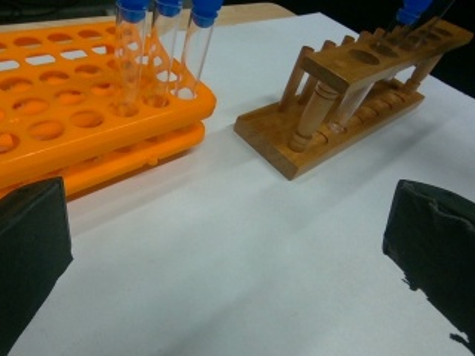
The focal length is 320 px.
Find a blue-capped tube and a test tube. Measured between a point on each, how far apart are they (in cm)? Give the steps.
Blue-capped tube: pixel (159, 77), depth ≈ 18.9 cm
Test tube: pixel (131, 21), depth ≈ 15.0 cm
Difference across the image ≈ 1.7 cm
Depth difference = 18.9 − 15.0 = 3.9 cm
Distance = √(difference across the image² + depth difference²) = √(1.7² + 3.9²) = 4.3 cm
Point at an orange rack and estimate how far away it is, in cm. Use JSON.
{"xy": [0, 120], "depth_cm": 16.6}
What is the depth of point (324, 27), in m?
0.494
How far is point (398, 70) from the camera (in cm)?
23.0
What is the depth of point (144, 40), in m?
0.163
